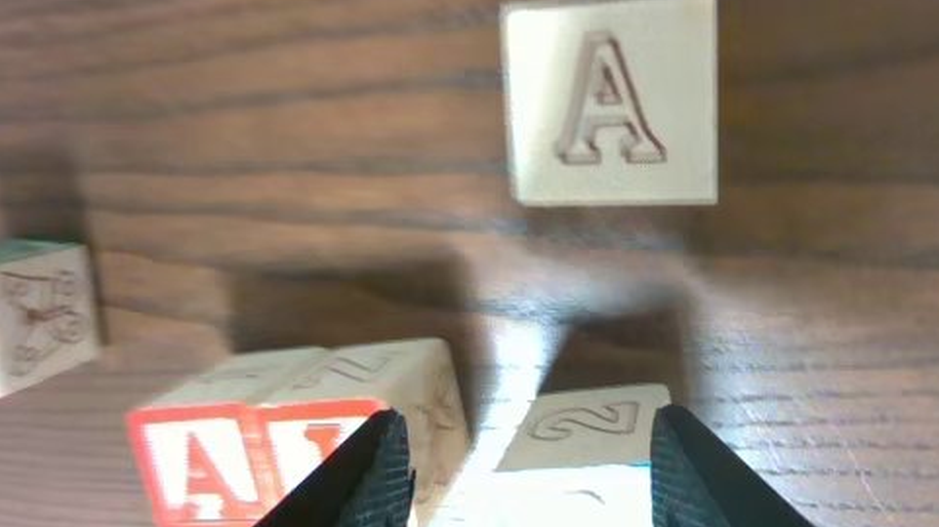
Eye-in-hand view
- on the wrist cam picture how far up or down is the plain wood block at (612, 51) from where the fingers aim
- Up: 56 millimetres.
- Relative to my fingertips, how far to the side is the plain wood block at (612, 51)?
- Right: 13 millimetres.
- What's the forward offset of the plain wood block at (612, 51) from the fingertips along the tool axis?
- Approximately 20 millimetres.
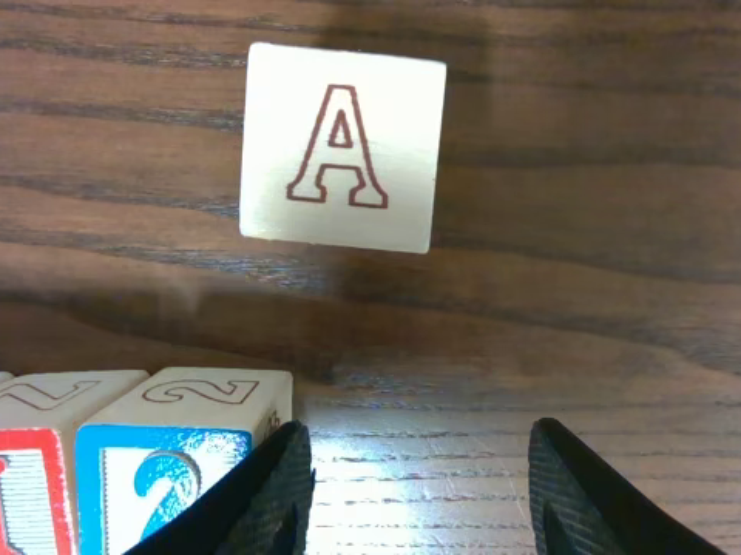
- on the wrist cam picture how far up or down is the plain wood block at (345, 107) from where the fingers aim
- Up: 63 millimetres.
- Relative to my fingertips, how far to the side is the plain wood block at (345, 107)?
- Left: 10 millimetres.
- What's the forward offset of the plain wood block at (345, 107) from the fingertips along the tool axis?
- Approximately 7 millimetres.
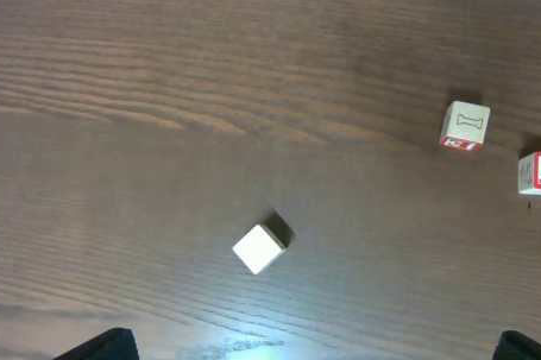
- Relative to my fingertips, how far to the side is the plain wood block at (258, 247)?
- Left: 43 millimetres.
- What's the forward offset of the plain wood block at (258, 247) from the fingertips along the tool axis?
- Approximately 203 millimetres.
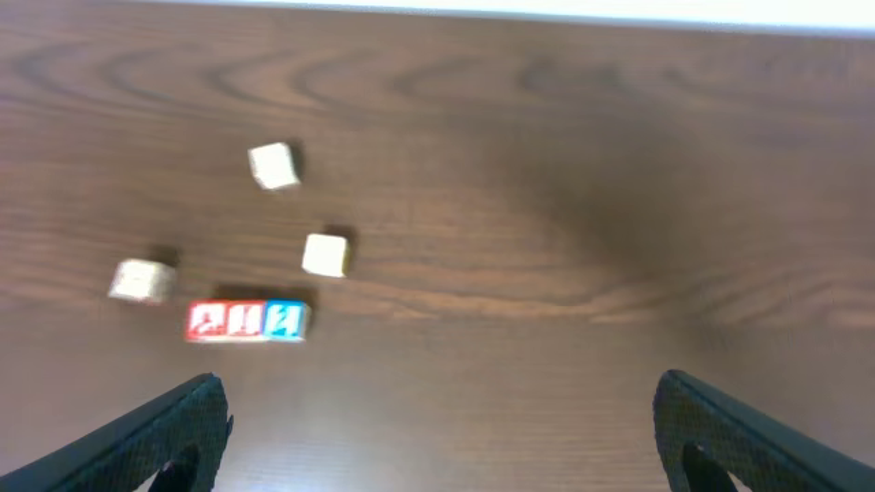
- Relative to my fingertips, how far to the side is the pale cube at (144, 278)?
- Left: 246 millimetres.
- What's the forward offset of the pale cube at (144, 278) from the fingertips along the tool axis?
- Approximately 252 millimetres.
